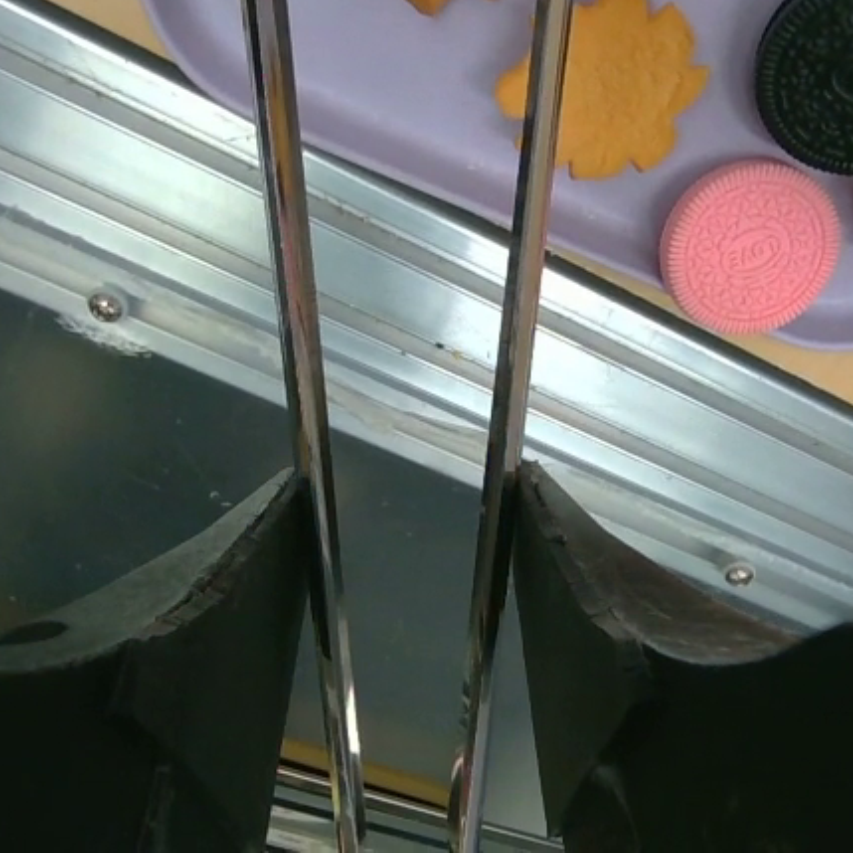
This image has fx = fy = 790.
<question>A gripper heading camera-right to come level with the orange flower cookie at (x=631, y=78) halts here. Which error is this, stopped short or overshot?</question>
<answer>Stopped short.</answer>
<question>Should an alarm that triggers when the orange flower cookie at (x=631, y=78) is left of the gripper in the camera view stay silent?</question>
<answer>Yes.</answer>
